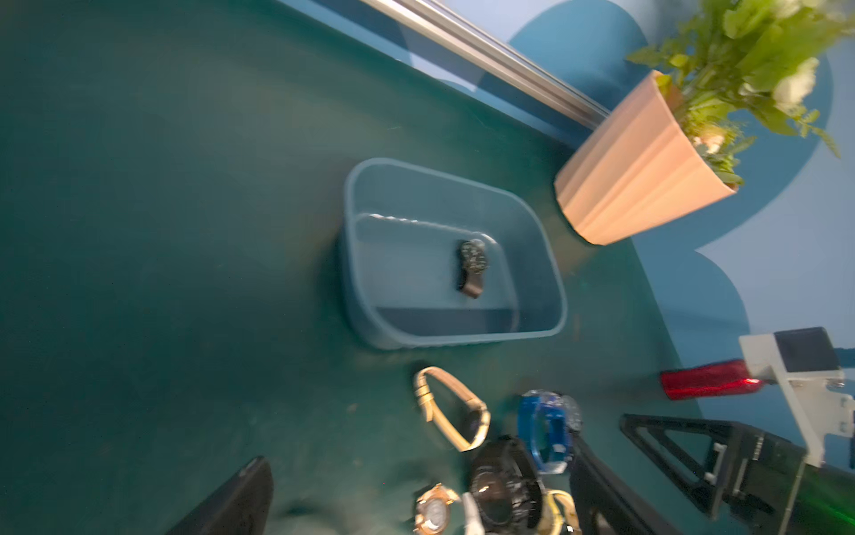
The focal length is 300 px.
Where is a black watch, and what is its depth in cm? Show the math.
Location: (472, 269)
Endpoints: (473, 239), (473, 298)
Size in the image = 298 − 239 = 59 px
True size ≈ 7.2 cm
Distance from the camera = focal length × true size ÷ size in the image = 300 × 7.2 ÷ 59 = 36.6 cm
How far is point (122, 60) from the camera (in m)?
0.248
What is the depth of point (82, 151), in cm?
21.4
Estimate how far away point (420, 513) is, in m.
0.238
